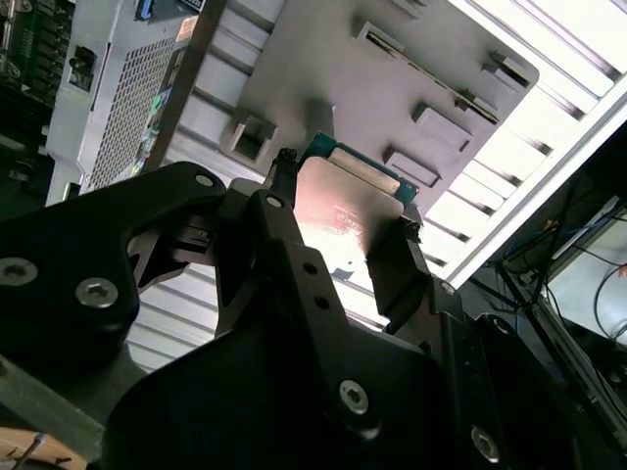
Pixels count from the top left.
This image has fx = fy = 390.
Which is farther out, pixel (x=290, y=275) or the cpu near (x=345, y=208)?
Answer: the cpu near (x=345, y=208)
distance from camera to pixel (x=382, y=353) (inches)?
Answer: 3.2 inches
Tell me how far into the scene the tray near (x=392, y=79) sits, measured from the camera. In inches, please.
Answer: 13.3 inches
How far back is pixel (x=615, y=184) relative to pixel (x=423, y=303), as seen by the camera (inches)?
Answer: 37.6 inches
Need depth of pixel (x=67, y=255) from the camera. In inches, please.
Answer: 2.6 inches
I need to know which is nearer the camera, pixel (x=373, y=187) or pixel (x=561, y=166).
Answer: pixel (x=373, y=187)
